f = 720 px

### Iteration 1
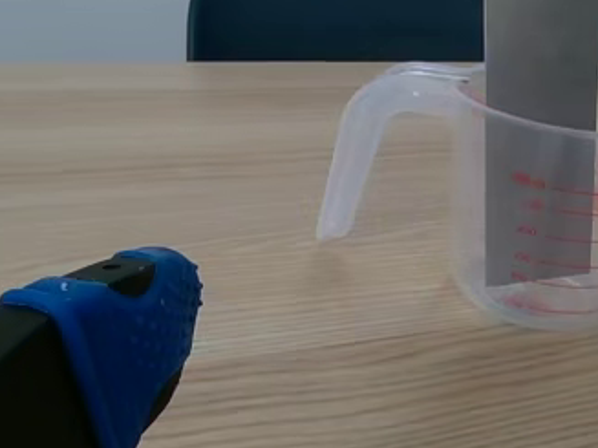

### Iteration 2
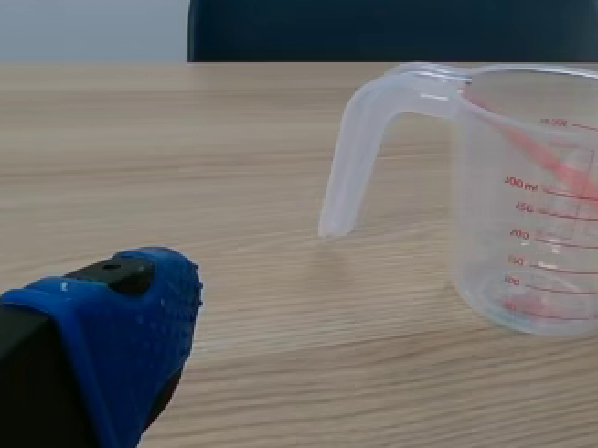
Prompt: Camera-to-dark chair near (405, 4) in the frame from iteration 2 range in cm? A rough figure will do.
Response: Close to 73 cm.

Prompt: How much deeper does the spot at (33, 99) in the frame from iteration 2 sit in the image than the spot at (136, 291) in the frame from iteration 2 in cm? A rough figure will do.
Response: That's about 41 cm.

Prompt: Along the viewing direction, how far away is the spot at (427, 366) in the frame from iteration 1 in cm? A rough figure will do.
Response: It's roughly 25 cm from the lens.

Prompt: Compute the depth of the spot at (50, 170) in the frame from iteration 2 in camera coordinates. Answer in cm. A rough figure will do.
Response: Estimated at 41 cm.

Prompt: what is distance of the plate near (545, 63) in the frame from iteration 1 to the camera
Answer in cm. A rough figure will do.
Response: Its depth is about 25 cm.

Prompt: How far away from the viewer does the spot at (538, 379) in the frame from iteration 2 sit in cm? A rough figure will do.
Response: Maybe 25 cm.

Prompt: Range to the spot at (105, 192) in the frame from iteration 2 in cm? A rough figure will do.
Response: 38 cm, roughly.

